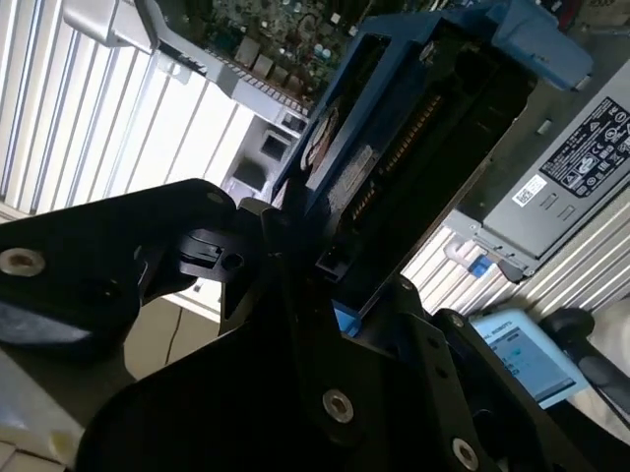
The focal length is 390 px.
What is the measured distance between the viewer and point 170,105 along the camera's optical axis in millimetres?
448

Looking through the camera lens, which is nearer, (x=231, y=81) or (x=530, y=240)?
(x=231, y=81)

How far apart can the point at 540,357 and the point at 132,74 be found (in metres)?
0.666

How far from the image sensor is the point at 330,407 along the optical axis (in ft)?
0.209

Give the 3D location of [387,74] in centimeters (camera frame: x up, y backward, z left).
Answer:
(4.8, -11.4, -2.2)

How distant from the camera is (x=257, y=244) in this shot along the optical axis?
10.8 cm

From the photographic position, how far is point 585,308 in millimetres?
567

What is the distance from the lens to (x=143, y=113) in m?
0.454

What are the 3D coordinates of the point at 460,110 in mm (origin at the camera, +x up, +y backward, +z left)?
(30, -92, -34)

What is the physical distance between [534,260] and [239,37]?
0.347m

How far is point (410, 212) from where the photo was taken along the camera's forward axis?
0.103 m

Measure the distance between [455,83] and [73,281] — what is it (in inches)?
3.51

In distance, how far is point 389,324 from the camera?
0.107 m

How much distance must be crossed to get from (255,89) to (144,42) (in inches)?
3.25

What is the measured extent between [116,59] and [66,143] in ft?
0.423

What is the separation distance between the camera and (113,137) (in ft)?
1.539

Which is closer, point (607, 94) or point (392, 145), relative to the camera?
point (392, 145)

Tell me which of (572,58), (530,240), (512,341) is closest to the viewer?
(572,58)

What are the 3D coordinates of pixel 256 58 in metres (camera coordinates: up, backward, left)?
(0.170, -0.372, 0.056)

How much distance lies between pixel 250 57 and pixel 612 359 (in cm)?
77.4

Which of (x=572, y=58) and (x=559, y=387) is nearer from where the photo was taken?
(x=572, y=58)

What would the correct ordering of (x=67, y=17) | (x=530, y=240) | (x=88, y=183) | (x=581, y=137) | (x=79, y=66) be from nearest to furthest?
(x=67, y=17) → (x=581, y=137) → (x=530, y=240) → (x=79, y=66) → (x=88, y=183)

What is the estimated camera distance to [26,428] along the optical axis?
6.0 centimetres
